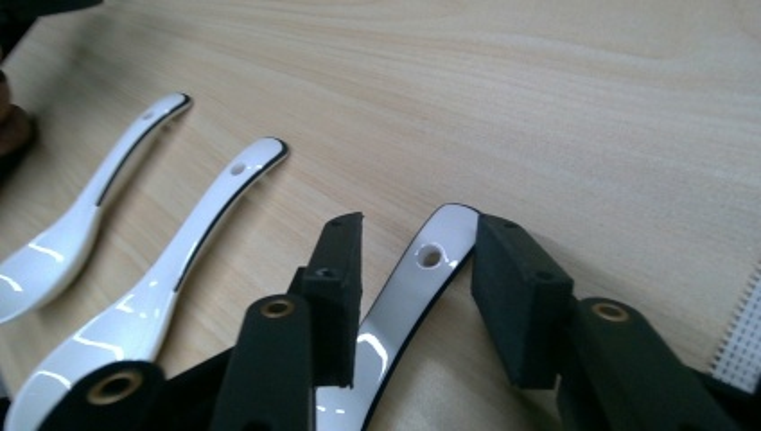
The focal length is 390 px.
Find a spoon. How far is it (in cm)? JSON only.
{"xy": [40, 268], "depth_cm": 17.4}
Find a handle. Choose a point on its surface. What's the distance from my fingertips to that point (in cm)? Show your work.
Where the fingertips would meet: pixel (410, 238), depth ≈ 11.2 cm
Handle: pixel (437, 252), depth ≈ 11.3 cm
Ahead = object depth − fingertip depth = 11.3 − 11.2 = 0.1 cm
Right of the fingertips ≈ 0.8 cm
Down from the fingertips ≈ 0.4 cm
Total distance = √(ahead² + right² + down²) = √(0.1² + 0.8² + 0.4²) = 0.9 cm
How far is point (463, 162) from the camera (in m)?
0.126
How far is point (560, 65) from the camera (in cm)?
12.5
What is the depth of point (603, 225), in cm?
10.3
